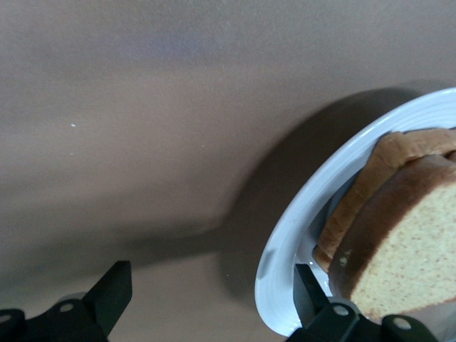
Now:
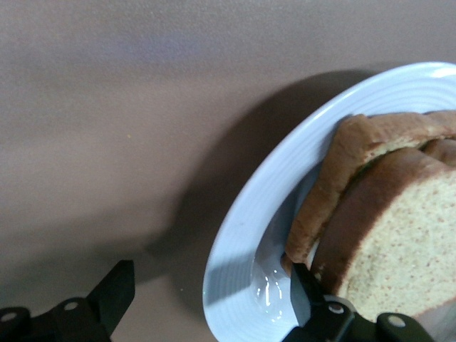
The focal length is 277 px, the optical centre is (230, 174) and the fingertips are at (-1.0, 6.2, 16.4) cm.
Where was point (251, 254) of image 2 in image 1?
[293, 247]
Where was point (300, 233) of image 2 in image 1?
[335, 229]
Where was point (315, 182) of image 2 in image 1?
[352, 186]
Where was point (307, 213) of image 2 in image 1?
[342, 212]
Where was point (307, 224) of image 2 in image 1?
[342, 221]
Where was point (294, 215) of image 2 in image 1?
[328, 215]
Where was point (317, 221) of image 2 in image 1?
[352, 218]
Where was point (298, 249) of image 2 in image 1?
[332, 242]
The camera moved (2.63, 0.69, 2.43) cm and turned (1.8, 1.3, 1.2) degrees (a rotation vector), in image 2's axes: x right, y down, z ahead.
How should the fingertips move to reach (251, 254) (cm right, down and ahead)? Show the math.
In image 1: (293, 247)
Lens distortion: small
Corrected for the turn = (293, 247) rotated by (-1.8, -1.3, -1.2) degrees = (289, 255)
Disparity in x = 289 - 251 = 38 px
Pixels from centre = 289 - 230 = 59 px
Depth = (focal length × move right - pixels from centre × move ahead) / disparity = (277 × 2.63 - 59 × 2.43) / 38 = (728.51 - 143.37) / 38 = 585.14 / 38 = 15.4 cm
Right of the camera = (x - centre x) × depth / focal length = (251 - 230) × 15.4 / 277 = 1.2 cm
Down from the camera = (y - centre y) × depth / focal length = (254 - 174) × 15.4 / 277 = 4.4 cm
Offset = (right, down, depth) - fingertips = (1.2, 4.4, 15.4) - (-1.0, 6.2, 16.4) = (2.2, -1.8, -1.0) cm
Would closing now pinch that exact spot? maybe
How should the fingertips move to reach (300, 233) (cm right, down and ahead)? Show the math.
In image 1: (335, 229)
Lens distortion: small
Corrected for the turn = (335, 229) rotated by (-1.8, -1.3, -1.2) degrees = (330, 235)
Disparity in x = 330 - 300 = 30 px
Pixels from centre = 330 - 230 = 100 px
Depth = (focal length × move right - pixels from centre × move ahead) / disparity = (277 × 2.63 - 100 × 2.43) / 30 = (728.51 - 243) / 30 = 485.51 / 30 = 16.2 cm
Right of the camera = (x - centre x) × depth / focal length = (300 - 230) × 16.2 / 277 = 4.1 cm
Down from the camera = (y - centre y) × depth / focal length = (233 - 174) × 16.2 / 277 = 3.5 cm
Offset = (right, down, depth) - fingertips = (4.1, 3.5, 16.2) - (-1.0, 6.2, 16.4) = (5.1, -2.7, -0.2) cm
Would closing now pinch that exact spot? no
